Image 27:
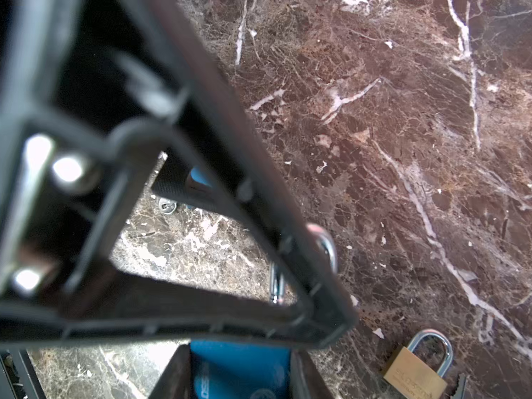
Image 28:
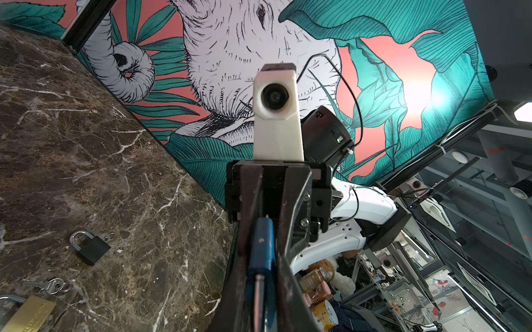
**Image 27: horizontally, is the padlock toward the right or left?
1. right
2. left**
1

